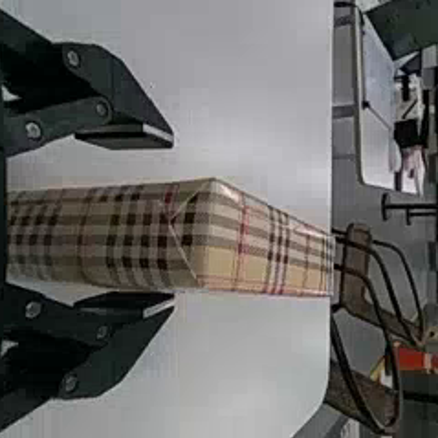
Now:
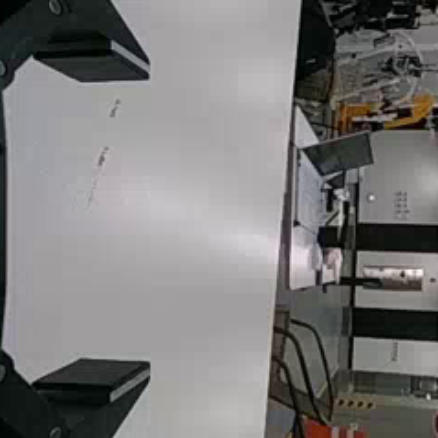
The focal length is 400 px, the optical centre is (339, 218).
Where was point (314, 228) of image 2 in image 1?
[388, 121]
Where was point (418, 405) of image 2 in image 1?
out of view
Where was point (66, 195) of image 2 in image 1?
out of view
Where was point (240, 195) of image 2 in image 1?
out of view
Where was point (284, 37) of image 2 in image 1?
out of view
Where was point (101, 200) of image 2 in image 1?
out of view
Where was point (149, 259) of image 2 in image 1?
out of view
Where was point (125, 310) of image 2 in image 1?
out of view
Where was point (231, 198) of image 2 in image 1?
out of view
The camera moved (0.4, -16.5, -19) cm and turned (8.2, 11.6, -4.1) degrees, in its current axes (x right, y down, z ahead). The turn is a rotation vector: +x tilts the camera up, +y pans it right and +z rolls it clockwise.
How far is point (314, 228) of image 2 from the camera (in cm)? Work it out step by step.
Same point in image 1: (388, 121)
Lens distortion: small
Corrected for the turn = (388, 121) rotated by (-8.2, -11.6, 4.1) degrees = (311, 181)
Shift in y = 181 - 228 = -47 px
Pixels from centre = 181 - 218 = -37 px
Depth = (focal length · move down - pixels from centre · move ahead) / shift = (400 · (-16.5) - (-37) · (-19)) / (-47) = (-6600 - 703) / (-47) = -7303 / (-47) = 155.4 cm
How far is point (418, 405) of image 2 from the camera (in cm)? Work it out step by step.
Same point in image 1: out of view, so can't triangulate
Depth ≈ 758.9 cm
